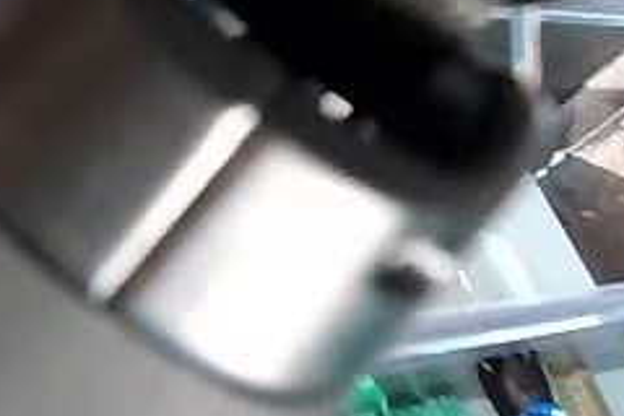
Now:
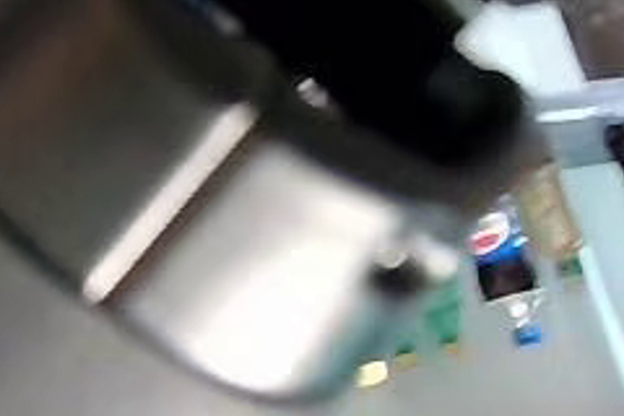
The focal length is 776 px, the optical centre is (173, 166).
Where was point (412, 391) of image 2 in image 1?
out of view
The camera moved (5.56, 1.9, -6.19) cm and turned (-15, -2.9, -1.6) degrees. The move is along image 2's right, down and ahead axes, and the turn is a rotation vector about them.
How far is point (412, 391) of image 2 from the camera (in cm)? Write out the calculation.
Same point in image 1: out of view, so can't triangulate
Depth by eye ≈ 98.9 cm
